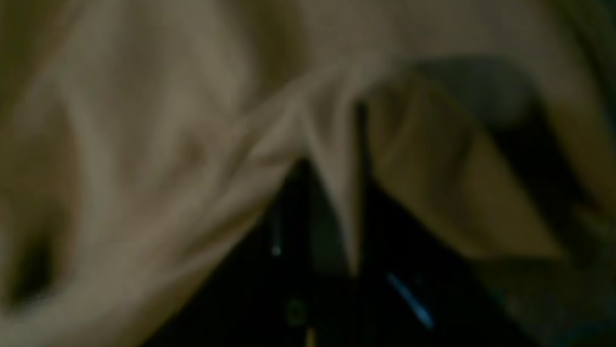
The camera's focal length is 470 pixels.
How much extra distance from the camera does the spot at pixel (284, 8) have compared with the spot at pixel (613, 92)? In millimetres, please. A rough figure will do.
39 mm
Does the spot at pixel (568, 97) fall at a range of less than 200 mm from the camera? (Y/N)
Y
i need the depth for the spot at pixel (579, 108)
In millimetres, please. A rough figure will do.
104 mm
Give me the range from the camera to the spot at pixel (613, 7). In millimetres, please. A rough figure will do.
103 mm
The spot at pixel (583, 69) is how far from the camera? In millimetres, please. A rough figure will do.
104 mm
At what distance from the camera does the spot at pixel (557, 145) appear? In millimetres, please. A rough figure will do.
108 mm
